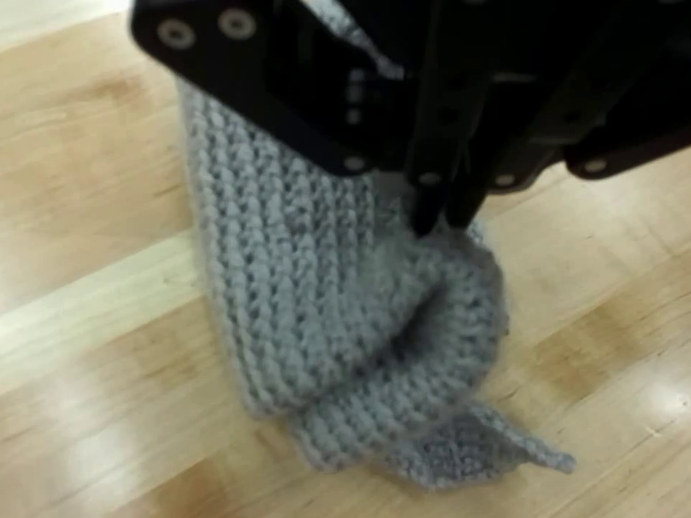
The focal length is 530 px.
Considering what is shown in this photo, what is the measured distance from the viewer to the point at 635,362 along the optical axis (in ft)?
0.655

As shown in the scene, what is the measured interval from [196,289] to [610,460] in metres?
0.158

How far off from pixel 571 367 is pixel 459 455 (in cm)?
5.7

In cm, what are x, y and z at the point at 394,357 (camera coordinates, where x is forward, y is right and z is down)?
(15.4, 1.4, 2.9)

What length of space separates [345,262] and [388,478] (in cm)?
7.7

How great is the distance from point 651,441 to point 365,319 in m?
0.122

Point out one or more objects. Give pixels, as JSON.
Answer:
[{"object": "pale wooden counter", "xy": [42, 323]}, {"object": "ribbed grey knit cloth", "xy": [301, 287]}]

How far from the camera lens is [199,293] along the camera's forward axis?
18.3 cm

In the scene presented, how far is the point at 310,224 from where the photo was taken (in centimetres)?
16.0

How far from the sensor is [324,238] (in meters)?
0.159

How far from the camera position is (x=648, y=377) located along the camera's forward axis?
199 millimetres

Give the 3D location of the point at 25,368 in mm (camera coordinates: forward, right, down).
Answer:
(170, -106, 36)

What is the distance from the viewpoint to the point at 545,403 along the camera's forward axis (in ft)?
0.627

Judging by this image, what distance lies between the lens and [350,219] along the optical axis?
0.159 m

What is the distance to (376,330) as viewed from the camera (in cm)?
14.9
